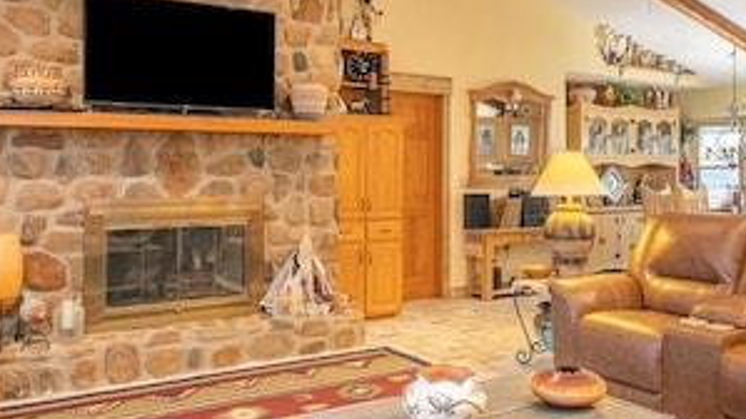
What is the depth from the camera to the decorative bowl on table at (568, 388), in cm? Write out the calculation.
Edge pixels: (530, 388), (607, 388)
Actual span parallel to the image plane ≈ 24.9 cm
Span in the image = 607 - 530 = 77 px
Focal length ≈ 760 px
Distance = focal length * actual span / span in the image = 760 * 24.9 / 77 = 245.8 cm
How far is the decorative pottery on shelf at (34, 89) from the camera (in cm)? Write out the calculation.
Edge pixels: (7, 86), (68, 86)
Actual span parallel to the image plane ≈ 34.3 cm
Span in the image = 68 - 7 = 61 px
Distance = focal length * actual span / span in the image = 760 * 34.3 / 61 = 427.3 cm
